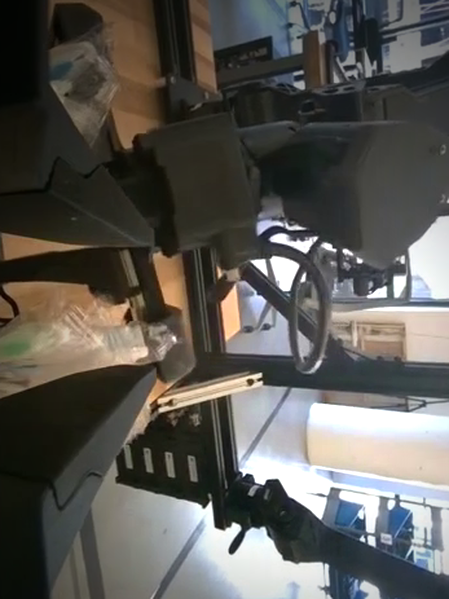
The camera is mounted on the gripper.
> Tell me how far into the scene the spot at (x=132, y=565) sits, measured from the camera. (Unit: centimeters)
About 190 cm.
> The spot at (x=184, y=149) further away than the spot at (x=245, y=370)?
No.
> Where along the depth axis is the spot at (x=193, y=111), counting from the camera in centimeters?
About 57 cm.
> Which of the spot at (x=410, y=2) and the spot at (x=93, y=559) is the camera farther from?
The spot at (x=410, y=2).
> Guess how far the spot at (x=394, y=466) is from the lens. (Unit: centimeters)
About 385 cm.
